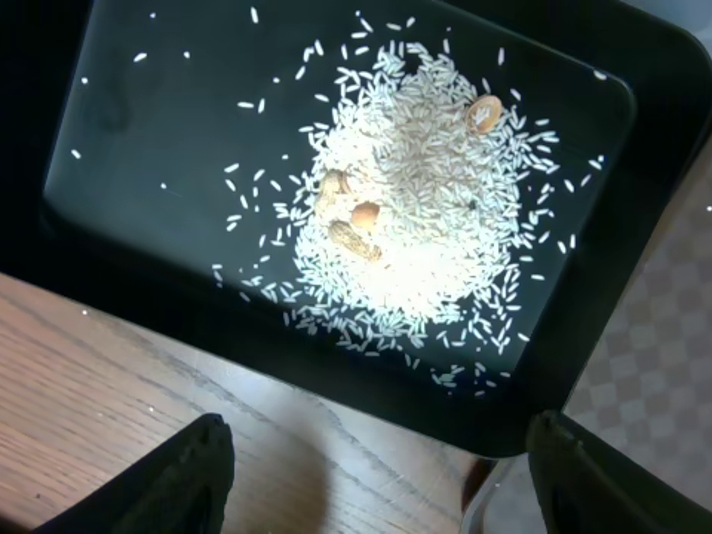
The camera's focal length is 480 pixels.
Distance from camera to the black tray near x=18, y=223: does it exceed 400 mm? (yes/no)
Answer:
no
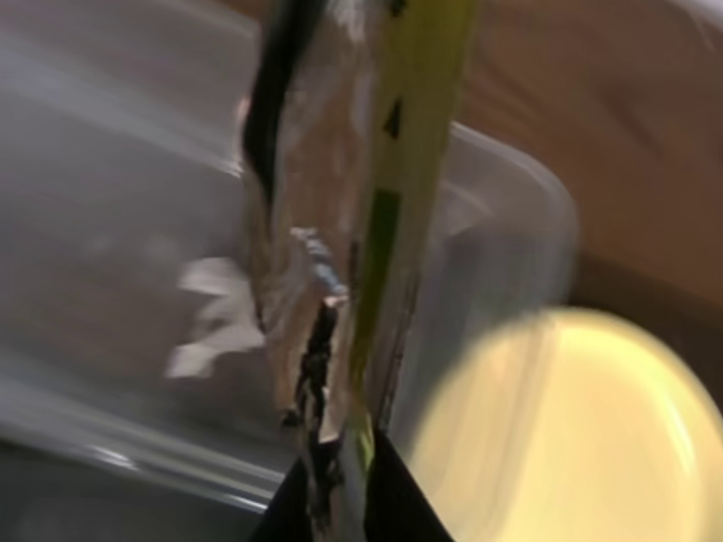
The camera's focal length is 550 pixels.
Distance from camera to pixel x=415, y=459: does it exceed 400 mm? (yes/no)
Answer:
no
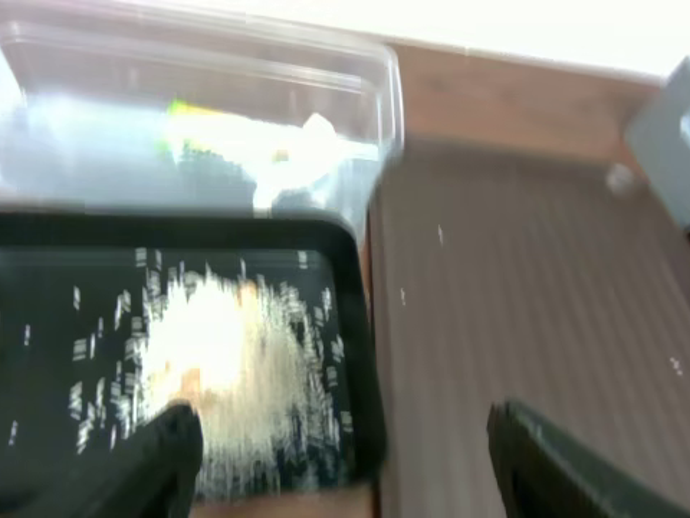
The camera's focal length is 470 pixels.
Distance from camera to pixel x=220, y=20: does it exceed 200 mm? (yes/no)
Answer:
yes
